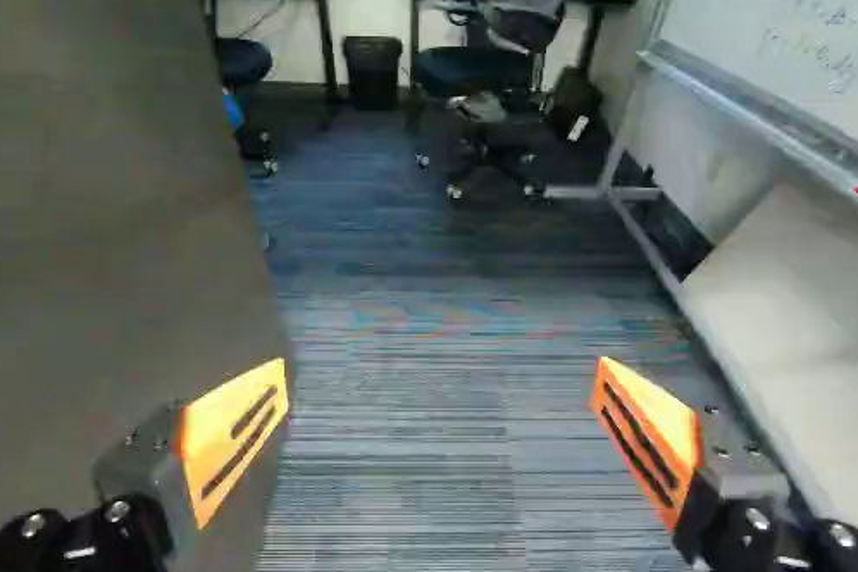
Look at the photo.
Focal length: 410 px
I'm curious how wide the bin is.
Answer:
Somewhere near 0.31 m.
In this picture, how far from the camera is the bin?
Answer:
About 2.55 m.
